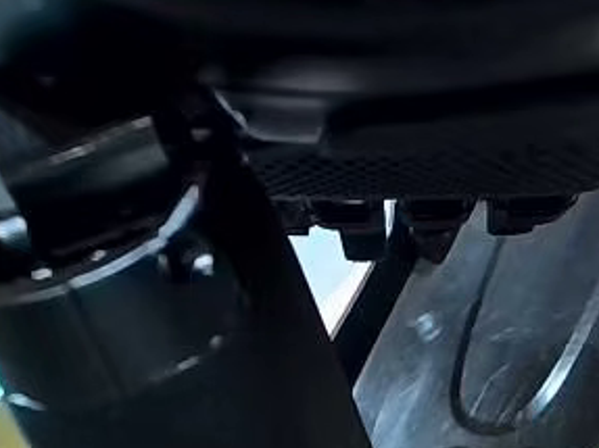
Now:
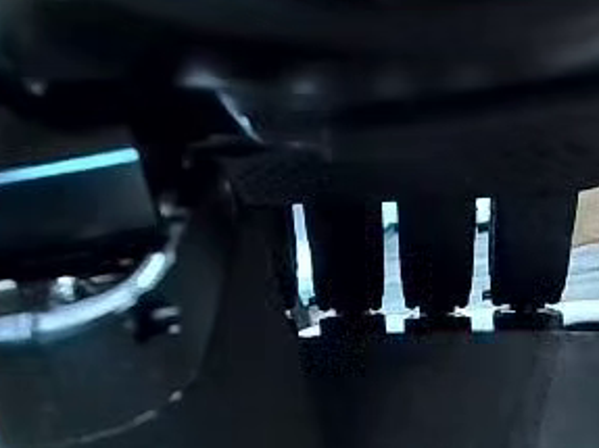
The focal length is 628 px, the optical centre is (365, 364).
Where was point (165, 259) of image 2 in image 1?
moved
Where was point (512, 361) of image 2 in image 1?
moved
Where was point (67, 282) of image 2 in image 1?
moved
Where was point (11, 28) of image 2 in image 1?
on the gripper
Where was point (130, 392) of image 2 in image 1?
on the gripper
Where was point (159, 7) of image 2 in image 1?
on the gripper
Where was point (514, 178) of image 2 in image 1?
on the gripper
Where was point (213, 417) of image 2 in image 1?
on the gripper
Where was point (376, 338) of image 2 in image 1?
moved
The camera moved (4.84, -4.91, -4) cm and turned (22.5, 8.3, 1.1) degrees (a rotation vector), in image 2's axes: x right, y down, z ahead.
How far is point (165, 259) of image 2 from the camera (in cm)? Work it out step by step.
Same point in image 1: it moved, so can't triangulate
Depth: about 5.9 cm
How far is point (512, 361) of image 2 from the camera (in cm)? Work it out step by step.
Same point in image 1: it moved, so can't triangulate
Depth: about 10.0 cm
